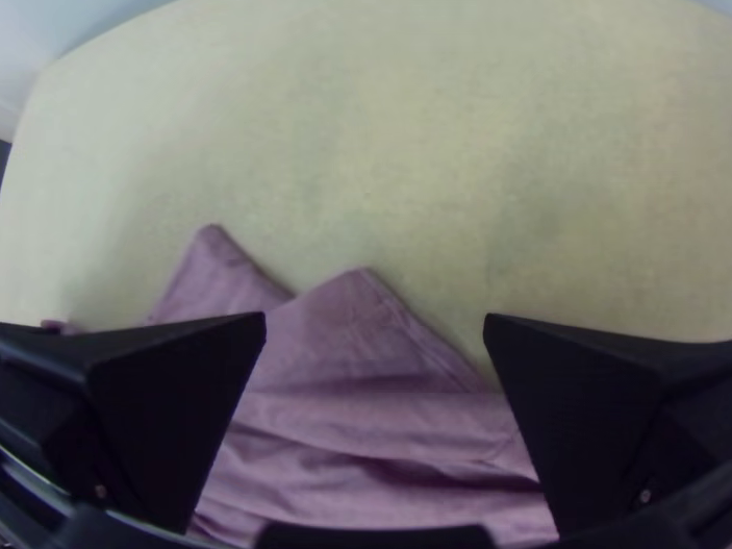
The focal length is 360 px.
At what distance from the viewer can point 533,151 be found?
125 millimetres

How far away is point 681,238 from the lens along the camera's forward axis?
105 mm

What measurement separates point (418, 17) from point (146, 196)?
0.600 ft

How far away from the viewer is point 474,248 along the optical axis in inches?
5.14

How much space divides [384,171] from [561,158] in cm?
7.3

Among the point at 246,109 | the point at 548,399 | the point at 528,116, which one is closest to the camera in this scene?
the point at 548,399

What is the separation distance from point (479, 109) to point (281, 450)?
0.165 metres

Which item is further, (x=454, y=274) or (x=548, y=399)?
(x=454, y=274)

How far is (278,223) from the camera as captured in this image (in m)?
0.154

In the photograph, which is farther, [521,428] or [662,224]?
[662,224]

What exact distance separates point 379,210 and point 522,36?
4.21 inches

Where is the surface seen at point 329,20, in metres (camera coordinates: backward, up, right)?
(-0.154, 0.134, -0.021)

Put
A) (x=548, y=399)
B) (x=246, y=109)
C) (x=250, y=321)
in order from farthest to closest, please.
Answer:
(x=246, y=109)
(x=250, y=321)
(x=548, y=399)

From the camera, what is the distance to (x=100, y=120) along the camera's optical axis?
0.691 feet

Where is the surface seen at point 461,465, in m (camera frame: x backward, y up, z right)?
(-0.118, -0.073, 0.035)

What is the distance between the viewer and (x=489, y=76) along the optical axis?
0.131 metres

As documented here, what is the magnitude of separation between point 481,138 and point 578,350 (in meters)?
0.099

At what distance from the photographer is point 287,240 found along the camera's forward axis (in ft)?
0.500

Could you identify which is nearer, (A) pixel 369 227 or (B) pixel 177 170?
(A) pixel 369 227

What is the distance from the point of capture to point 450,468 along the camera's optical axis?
0.394 ft

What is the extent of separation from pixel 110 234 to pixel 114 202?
0.86 inches

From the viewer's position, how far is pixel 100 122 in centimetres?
21.0

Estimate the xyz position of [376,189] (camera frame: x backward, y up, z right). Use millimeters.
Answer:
(-142, 35, 4)
